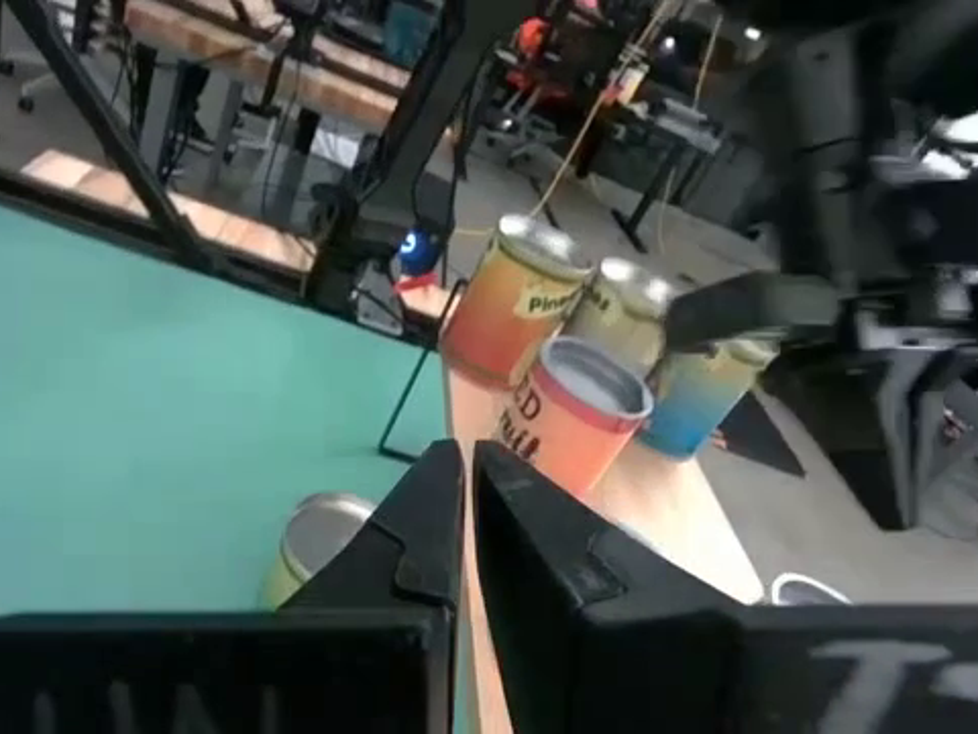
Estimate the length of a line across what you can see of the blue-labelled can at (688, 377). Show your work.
Physical size ≈ 5.7 cm
Edges: (663, 357), (728, 411)
Size in pixels = √((728 − 663)² + (411 − 357)²) = 85 px
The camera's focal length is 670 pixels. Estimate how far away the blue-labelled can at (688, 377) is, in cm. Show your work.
Depth = focal length × physical size ÷ size in pixels = 670 × 5.7 ÷ 85 = 44.9 cm
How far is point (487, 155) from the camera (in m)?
4.88
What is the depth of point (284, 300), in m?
0.71
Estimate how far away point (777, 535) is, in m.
2.29
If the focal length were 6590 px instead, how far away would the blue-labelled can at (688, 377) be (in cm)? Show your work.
Depth = focal length × physical size ÷ size in pixels = 6590 × 5.7 ÷ 85 = 441.9 cm
